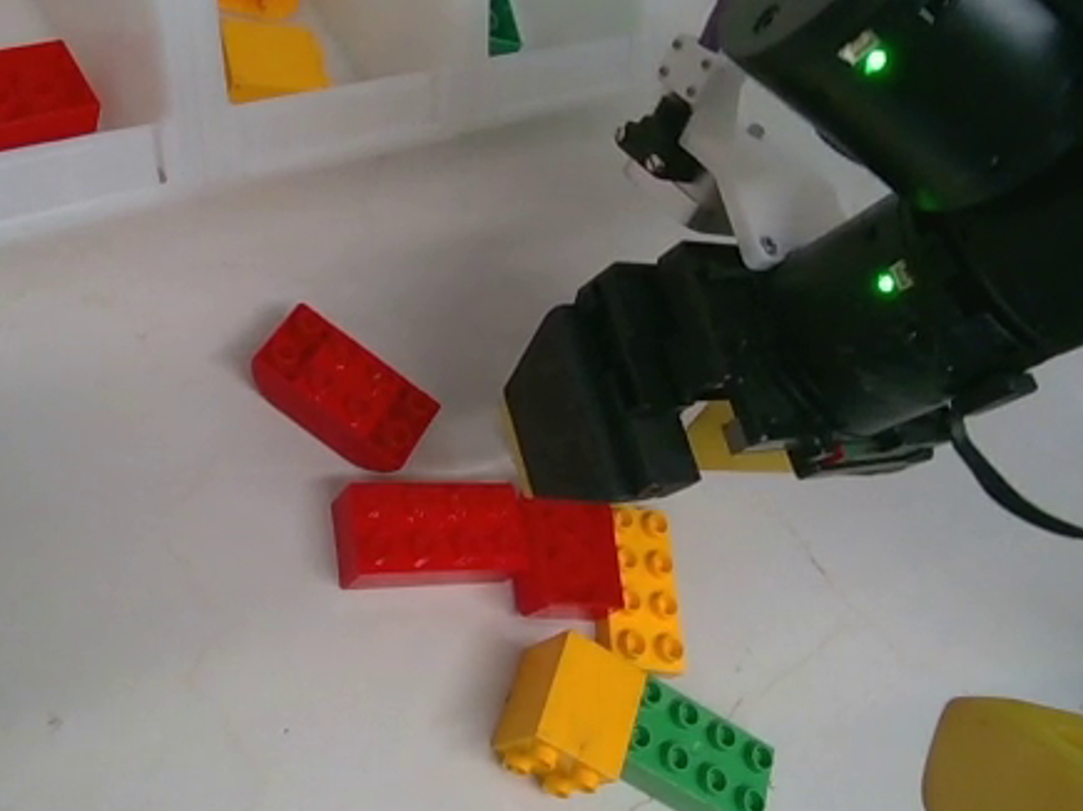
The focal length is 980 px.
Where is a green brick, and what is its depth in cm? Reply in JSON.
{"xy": [693, 762], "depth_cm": 33.1}
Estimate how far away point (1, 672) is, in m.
0.278
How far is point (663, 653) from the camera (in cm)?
35.5
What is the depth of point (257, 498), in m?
0.332
